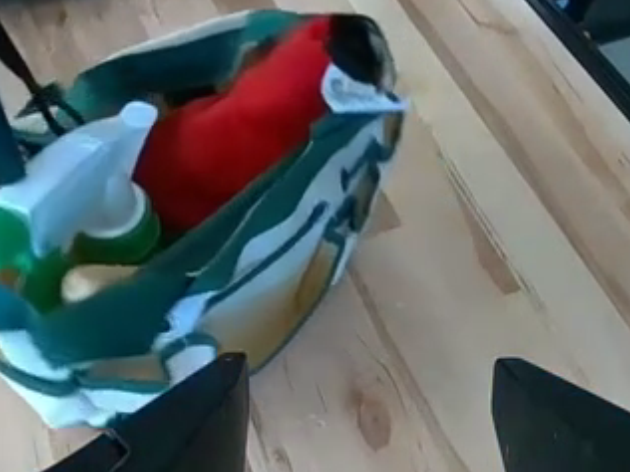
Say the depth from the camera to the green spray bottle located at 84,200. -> 0.203 meters
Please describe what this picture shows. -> The picture shows an open green and white fabric bag on a light wooden surface, holding a green bottle with a white spray nozzle, a red object and other items, with two dark gripper fingers at the bottom edge.
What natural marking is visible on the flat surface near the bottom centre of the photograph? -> There is a brownish knot in the grain of the wood.
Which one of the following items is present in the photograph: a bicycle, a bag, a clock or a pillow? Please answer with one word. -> Bag
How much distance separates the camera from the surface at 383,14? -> 0.505 meters
